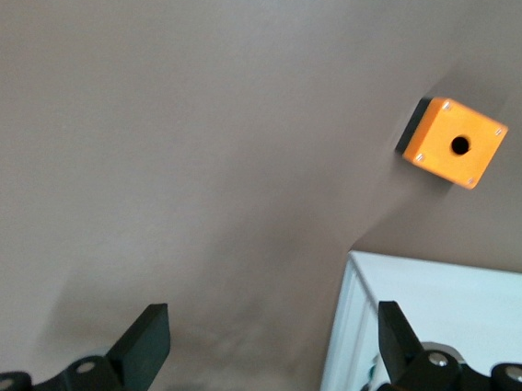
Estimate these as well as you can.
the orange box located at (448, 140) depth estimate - 36.6 cm.
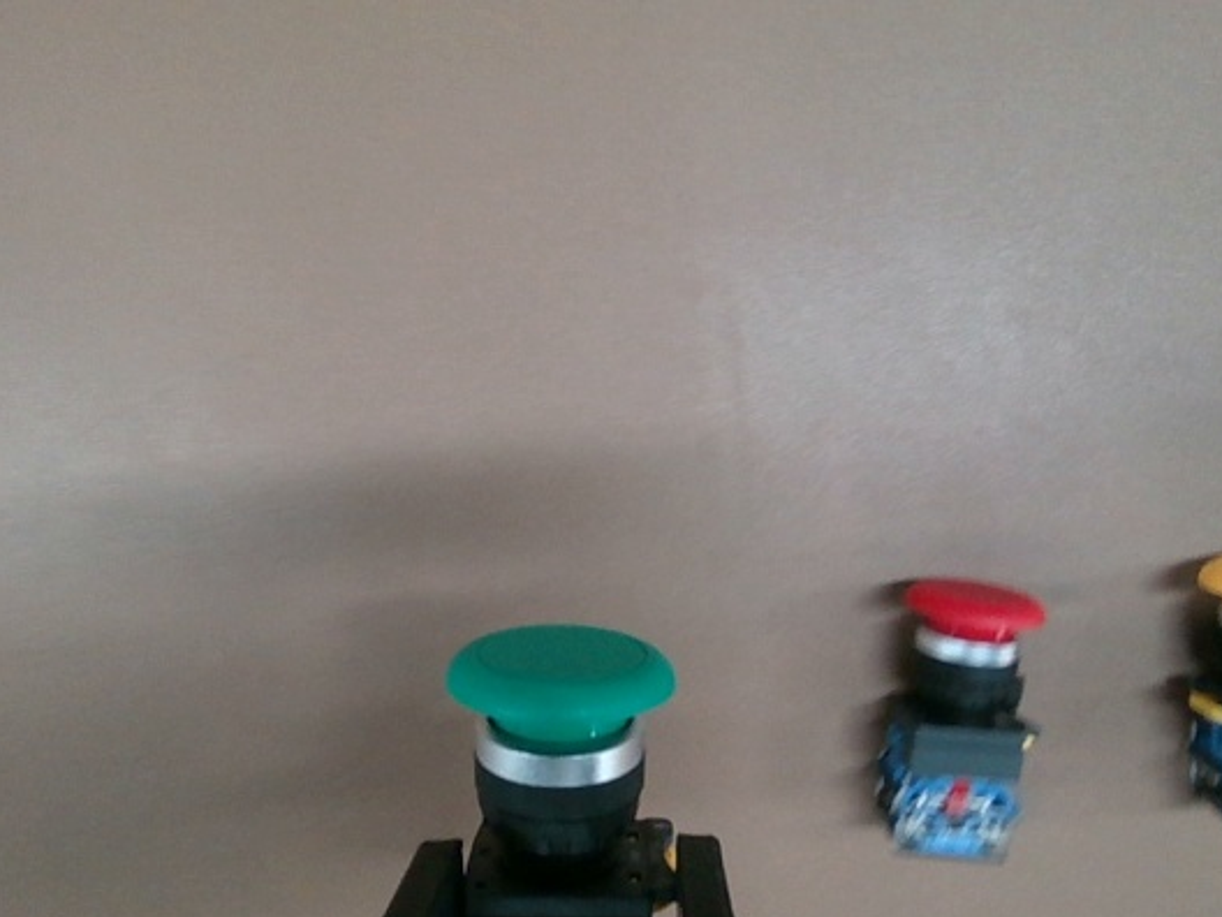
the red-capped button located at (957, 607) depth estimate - 24.7 cm.
